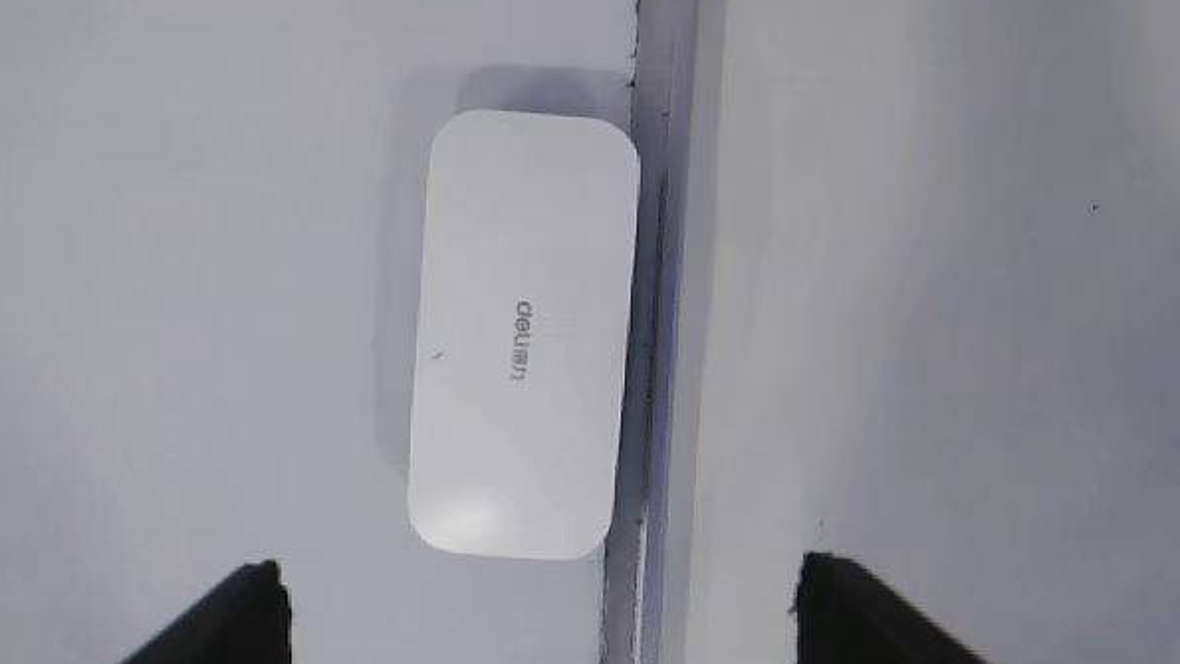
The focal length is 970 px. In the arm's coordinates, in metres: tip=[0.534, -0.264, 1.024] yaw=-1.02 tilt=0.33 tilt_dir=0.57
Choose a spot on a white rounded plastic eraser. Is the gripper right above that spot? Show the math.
White rounded plastic eraser: pixel (530, 191)
Where the gripper would land: (532, 448)
Offset right in the picture: about -0.001 m
Offset up in the picture: about 0.075 m
Picture right, in the arm's axes = (cos(yaw), sin(yaw)) = (cos(-1.02), sin(-1.02)) = (0.523, -0.852)
Picture up, in the arm's axes = (-sin(yaw), cos(yaw)) = (0.852, 0.523)
Move = offset right * picture right + offset up * picture up = -0.001 * (0.523, -0.852) + 0.075 * (0.852, 0.523) = (0.063, 0.040) m
Target = tip + move = (0.534, -0.264) + (0.063, 0.040) = (0.597, -0.224) m
Distance to move = sqrt(0.063^2 + 0.040^2) = 0.075 m
Lined up (within 0.02 m)? 0.075 >= 0.02, so no
